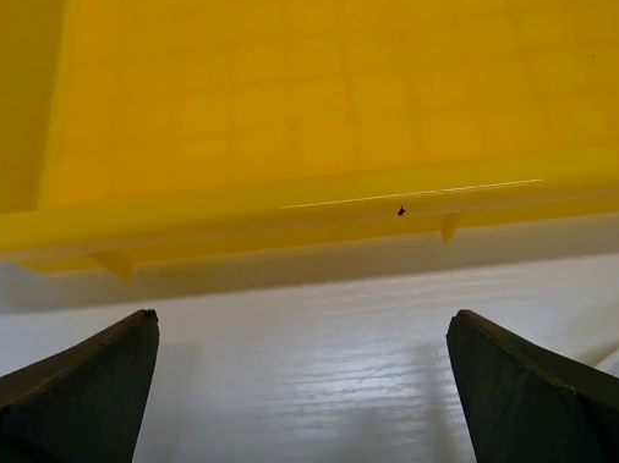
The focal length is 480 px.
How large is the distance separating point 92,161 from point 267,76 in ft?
0.289

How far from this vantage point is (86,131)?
0.726ft

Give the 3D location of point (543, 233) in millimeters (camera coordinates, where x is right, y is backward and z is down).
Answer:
(92, -188, 1)

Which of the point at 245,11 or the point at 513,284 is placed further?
the point at 245,11

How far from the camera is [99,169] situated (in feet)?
0.702

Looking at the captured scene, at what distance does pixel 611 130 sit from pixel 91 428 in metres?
0.216

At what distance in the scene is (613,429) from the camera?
70mm

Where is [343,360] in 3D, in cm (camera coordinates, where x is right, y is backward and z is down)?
(1.2, -17.5, 4.8)

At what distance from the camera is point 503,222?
0.190 meters

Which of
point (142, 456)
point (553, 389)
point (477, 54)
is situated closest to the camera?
point (553, 389)

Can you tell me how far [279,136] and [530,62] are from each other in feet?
0.385

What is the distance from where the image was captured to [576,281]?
0.587ft

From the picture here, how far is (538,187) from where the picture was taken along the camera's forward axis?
5.43 inches

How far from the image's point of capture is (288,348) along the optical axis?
0.178 meters

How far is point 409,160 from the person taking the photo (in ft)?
0.665

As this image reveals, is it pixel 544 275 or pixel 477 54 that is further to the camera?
pixel 477 54

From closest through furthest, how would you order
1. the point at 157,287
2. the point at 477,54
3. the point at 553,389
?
the point at 553,389 < the point at 157,287 < the point at 477,54

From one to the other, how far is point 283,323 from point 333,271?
0.028 m

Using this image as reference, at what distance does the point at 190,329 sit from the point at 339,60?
0.453 feet

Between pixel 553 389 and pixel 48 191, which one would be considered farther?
pixel 48 191

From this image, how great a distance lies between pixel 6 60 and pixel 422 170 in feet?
0.599

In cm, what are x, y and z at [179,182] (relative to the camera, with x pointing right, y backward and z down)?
(-5.6, -20.8, -2.1)

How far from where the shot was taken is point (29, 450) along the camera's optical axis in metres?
0.079
